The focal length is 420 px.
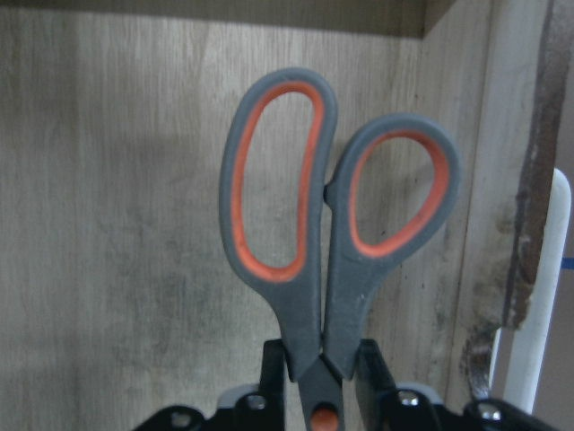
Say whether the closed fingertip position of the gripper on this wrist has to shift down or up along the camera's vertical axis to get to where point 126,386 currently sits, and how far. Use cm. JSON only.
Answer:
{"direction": "down", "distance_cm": 2.5}

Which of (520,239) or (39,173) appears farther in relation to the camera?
(39,173)

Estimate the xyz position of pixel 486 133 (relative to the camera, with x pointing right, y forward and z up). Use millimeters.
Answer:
(76, 160, 32)

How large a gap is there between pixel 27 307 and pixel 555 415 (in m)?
0.417

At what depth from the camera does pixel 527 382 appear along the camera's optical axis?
0.193m

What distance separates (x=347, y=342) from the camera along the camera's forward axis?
0.143 m

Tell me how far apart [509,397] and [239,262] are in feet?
0.516

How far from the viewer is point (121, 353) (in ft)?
0.652

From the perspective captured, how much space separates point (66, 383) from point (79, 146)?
11.2 cm

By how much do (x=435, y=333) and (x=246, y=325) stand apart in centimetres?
8.9

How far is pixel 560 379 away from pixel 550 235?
25.3 centimetres

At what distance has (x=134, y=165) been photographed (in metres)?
0.183

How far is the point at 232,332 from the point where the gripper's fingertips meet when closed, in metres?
0.060

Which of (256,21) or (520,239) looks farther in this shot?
(256,21)

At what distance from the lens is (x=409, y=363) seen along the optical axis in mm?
207

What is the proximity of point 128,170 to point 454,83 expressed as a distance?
144 mm

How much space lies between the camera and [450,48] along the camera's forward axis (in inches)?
6.94

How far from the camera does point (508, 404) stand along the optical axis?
0.107 meters

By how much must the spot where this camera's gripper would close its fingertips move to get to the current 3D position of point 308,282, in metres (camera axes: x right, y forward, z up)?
(-0.005, -0.023, 0.036)

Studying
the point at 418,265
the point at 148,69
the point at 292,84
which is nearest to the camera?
the point at 292,84

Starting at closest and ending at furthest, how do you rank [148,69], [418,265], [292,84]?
[292,84]
[148,69]
[418,265]

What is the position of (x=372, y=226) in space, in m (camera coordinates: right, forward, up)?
(0.042, 0.207, -0.005)

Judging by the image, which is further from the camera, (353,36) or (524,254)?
(353,36)

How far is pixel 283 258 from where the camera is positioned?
7.97 inches

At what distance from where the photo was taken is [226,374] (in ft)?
0.687

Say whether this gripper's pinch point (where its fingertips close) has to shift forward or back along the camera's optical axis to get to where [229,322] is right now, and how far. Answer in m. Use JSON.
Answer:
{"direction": "forward", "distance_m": 0.044}

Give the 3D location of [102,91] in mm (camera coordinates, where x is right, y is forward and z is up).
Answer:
(-78, 176, 53)
